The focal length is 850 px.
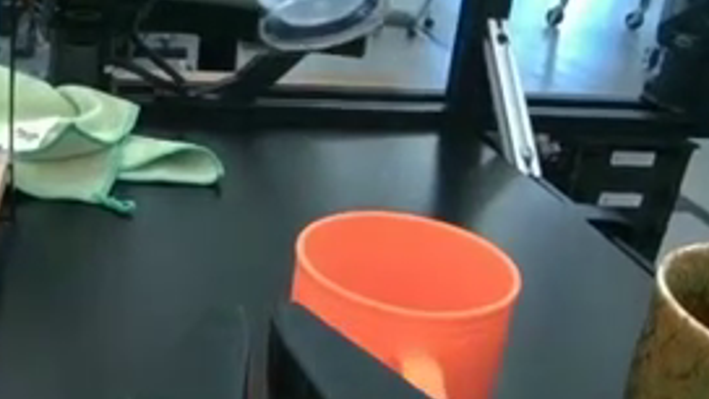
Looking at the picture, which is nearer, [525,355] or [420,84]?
[525,355]

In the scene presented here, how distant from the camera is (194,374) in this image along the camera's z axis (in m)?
0.081

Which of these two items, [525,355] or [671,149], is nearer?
[525,355]

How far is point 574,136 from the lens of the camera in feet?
2.780

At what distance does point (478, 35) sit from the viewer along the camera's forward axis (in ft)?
2.615

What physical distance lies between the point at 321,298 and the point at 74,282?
200 millimetres

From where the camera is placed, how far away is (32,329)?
40.0 cm

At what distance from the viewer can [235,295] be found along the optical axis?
466 mm

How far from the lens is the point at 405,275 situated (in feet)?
1.231

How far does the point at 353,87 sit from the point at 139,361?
0.473 m

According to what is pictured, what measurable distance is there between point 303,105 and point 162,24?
0.316 m

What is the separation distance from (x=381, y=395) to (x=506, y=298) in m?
0.255

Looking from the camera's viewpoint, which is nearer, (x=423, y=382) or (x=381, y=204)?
(x=423, y=382)

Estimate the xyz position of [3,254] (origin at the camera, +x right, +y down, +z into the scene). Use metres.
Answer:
(-0.203, 0.032, 0.463)

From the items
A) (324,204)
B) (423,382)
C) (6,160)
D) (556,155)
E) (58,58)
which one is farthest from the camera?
(556,155)

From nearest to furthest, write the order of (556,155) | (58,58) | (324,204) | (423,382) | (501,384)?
(423,382) → (501,384) → (324,204) → (58,58) → (556,155)

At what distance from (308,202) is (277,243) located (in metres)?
0.075

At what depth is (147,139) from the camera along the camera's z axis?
2.112 ft

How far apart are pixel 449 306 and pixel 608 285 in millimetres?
214

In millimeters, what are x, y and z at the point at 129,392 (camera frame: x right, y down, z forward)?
(-102, 88, 372)

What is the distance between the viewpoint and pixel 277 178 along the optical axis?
0.630 metres

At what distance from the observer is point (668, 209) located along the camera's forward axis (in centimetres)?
89.9

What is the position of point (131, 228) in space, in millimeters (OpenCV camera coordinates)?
(-141, 18, 521)
